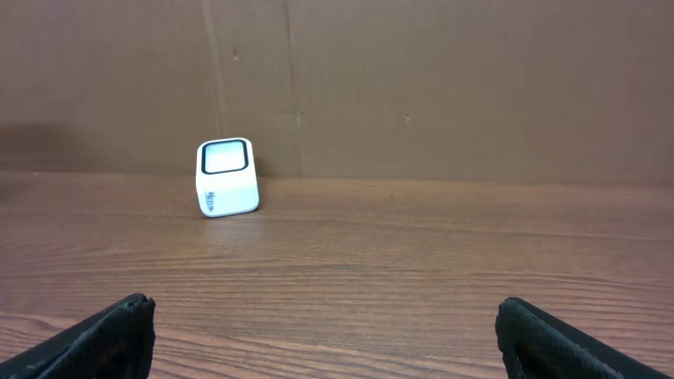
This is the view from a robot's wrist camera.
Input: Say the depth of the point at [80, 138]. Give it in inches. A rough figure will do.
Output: 28
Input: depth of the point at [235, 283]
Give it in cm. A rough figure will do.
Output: 39
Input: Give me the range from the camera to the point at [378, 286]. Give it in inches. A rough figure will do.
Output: 15
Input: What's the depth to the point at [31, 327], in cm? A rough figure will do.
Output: 34
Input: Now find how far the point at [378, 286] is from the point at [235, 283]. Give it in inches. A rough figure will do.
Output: 6
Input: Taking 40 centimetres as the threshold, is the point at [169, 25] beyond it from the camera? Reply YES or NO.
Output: YES
